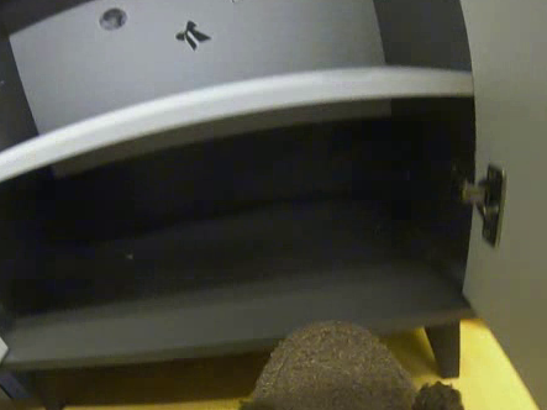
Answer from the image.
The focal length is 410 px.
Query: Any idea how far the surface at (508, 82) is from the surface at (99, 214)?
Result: 550 millimeters
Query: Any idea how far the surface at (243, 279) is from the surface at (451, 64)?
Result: 301 millimeters
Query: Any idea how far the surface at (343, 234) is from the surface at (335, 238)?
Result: 14 millimeters
